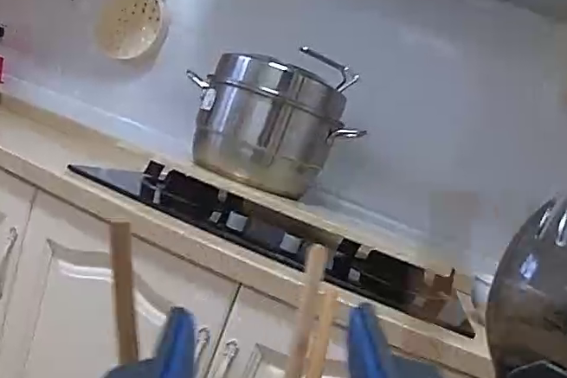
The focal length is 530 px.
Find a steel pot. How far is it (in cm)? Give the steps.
Position in the image: (270, 127)
Edges: (195, 131), (341, 119)
Size in the image = √((341 − 195)² + (131 − 119)²) = 146 px
True size ≈ 28.8 cm
Depth = focal length × true size ÷ size in the image = 530 × 28.8 ÷ 146 = 104.5 cm
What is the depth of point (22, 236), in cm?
88.6
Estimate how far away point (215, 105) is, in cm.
102.0
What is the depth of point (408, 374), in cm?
9.4
